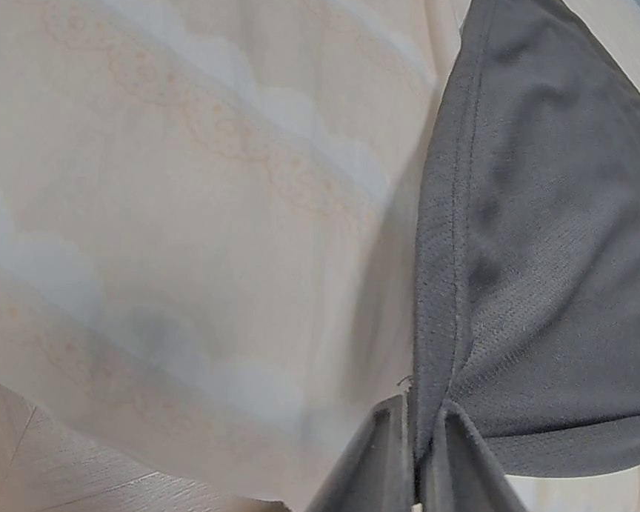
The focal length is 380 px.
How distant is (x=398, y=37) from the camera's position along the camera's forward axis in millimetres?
162

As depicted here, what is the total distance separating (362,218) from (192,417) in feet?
0.25

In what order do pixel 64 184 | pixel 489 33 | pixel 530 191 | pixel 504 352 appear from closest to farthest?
pixel 64 184 < pixel 504 352 < pixel 530 191 < pixel 489 33

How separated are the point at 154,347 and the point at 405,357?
0.236 ft

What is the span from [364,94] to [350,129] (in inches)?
0.78

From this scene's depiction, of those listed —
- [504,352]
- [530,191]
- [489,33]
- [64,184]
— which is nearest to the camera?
[64,184]

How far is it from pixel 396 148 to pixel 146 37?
9.5cm

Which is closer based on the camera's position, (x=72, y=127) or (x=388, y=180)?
(x=72, y=127)

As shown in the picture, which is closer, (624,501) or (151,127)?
(151,127)

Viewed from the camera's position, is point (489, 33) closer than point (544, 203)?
No

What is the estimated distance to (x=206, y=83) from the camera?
4.48 inches

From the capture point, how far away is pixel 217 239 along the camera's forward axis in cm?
10.4

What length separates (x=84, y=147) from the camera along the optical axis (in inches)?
3.76

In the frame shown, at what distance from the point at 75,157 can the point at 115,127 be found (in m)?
0.01

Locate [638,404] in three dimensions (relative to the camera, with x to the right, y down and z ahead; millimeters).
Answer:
(166, 88, 158)

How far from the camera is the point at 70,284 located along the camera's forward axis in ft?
0.30

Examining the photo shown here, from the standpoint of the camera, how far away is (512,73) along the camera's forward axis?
0.19 meters

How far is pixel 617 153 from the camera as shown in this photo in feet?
0.73

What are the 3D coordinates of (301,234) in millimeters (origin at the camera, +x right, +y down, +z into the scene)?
(-6, -6, 114)

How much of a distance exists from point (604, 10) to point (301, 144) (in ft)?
2.17

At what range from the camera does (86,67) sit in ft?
0.33

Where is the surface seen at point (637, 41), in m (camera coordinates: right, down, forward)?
(0.577, -0.397, 0.486)

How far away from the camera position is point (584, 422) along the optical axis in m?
0.14
